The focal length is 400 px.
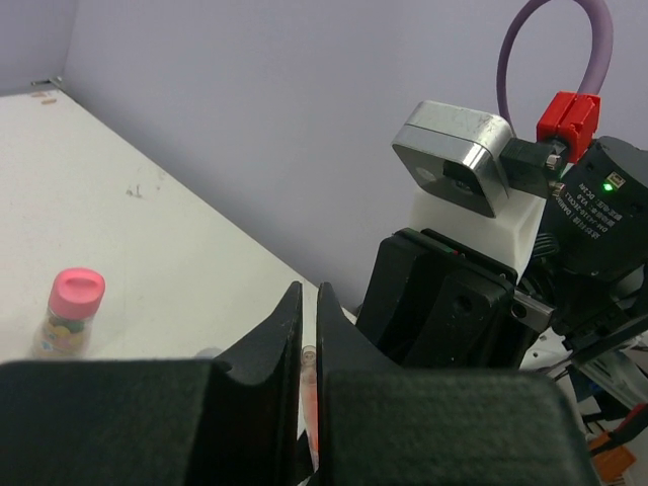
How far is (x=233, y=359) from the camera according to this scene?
0.259 feet

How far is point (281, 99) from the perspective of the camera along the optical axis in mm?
659

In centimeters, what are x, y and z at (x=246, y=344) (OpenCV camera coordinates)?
(-1.9, 2.2, 8.9)

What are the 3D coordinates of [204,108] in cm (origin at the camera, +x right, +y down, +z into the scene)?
(-22.7, -24.6, 70.5)

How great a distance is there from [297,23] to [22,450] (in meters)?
0.672

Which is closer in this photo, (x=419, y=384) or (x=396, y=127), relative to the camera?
(x=419, y=384)

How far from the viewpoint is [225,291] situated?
618mm

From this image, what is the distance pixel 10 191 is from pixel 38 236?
8.2cm

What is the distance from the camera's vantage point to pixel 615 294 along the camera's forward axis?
245 millimetres

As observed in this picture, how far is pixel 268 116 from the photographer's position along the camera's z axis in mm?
678

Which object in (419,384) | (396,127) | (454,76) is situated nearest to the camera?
(419,384)

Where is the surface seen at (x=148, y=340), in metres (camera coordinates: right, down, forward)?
(-0.229, 0.119, 0.493)

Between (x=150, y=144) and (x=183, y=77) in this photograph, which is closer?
(x=183, y=77)

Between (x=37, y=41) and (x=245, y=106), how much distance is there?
1.209 ft

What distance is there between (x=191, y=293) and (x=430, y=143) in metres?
0.505

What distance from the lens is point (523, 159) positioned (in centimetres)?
13.5

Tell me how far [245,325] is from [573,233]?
484mm

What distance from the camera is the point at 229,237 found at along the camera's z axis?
0.709 m

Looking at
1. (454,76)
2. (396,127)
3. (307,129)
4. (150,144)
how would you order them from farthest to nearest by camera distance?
(150,144) → (307,129) → (396,127) → (454,76)

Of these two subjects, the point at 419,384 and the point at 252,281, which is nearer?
the point at 419,384

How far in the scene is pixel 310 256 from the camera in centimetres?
78.1

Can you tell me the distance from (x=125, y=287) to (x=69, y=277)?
0.180m

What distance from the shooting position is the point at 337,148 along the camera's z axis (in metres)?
0.669
